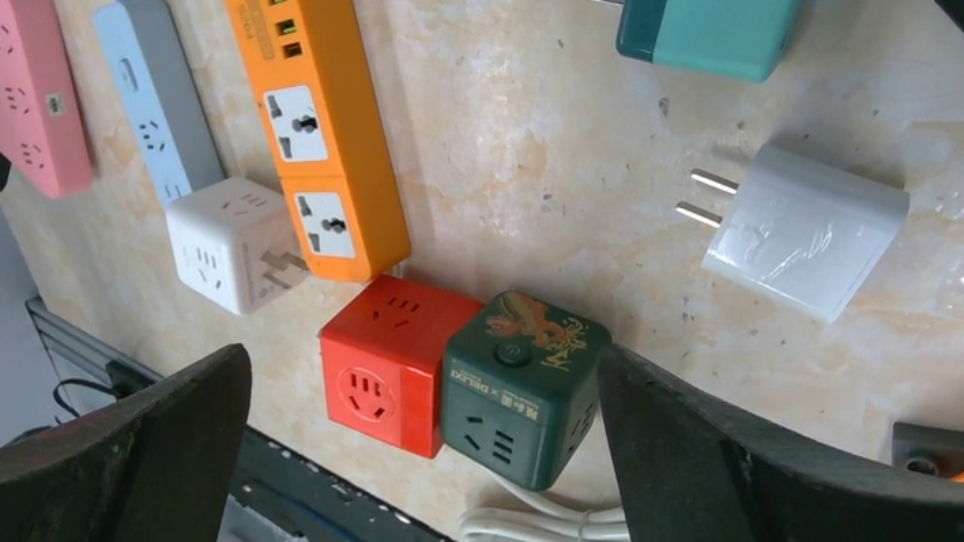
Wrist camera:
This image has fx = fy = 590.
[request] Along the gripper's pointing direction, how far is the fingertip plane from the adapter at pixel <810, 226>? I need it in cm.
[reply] 3.8 cm
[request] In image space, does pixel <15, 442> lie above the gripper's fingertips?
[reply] no
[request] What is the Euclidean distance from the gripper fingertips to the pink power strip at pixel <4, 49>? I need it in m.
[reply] 0.439 m
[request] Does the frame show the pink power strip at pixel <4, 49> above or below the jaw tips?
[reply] above
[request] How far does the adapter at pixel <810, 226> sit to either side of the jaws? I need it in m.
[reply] right 0.111 m
